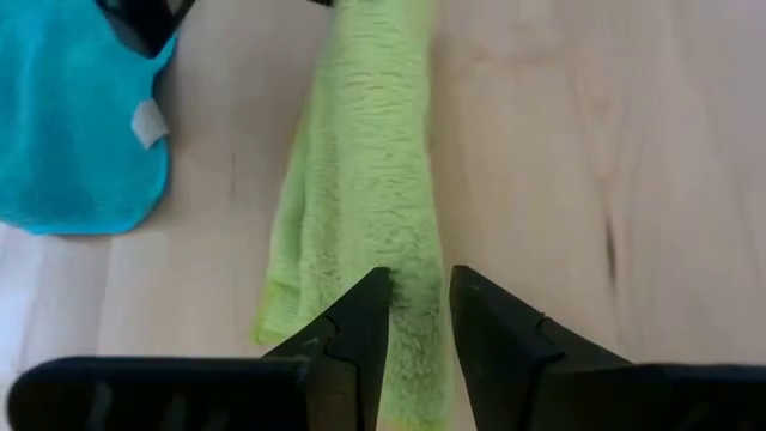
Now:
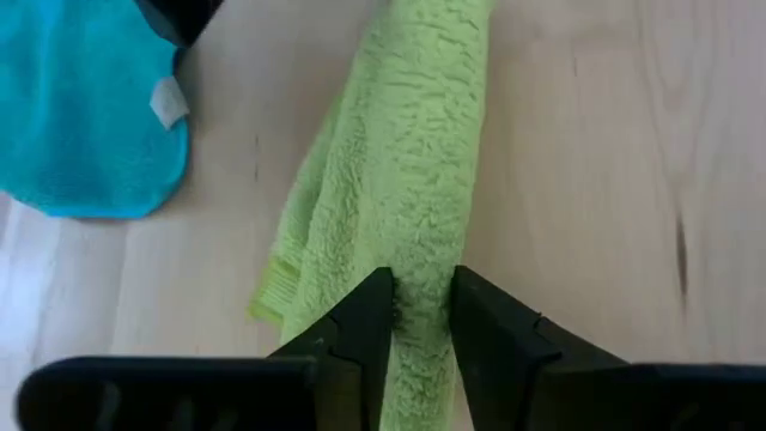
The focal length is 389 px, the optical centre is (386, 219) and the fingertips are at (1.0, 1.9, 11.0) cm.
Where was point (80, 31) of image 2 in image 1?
[62, 59]
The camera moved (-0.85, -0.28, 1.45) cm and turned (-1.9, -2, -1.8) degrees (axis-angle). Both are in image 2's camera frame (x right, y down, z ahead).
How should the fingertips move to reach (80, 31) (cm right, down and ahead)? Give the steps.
Same point in image 1: (62, 59)
Lens distortion: small
Corrected for the turn = (62, 59) rotated by (1.9, 2, 1.8) degrees = (85, 39)
Shift in y = 39 - 31 = 8 px, too small to triangulate
Depth by eye ≈ 22.9 cm
Right of the camera ≈ -18.3 cm
Down from the camera ≈ -11.2 cm
Offset = (right, down, depth) - fingertips = (-18.3, -11.2, 22.9) - (1.0, 1.9, 11.0) = (-19.3, -13.1, 11.9) cm
If I closed now, would that point be between the fingertips? no
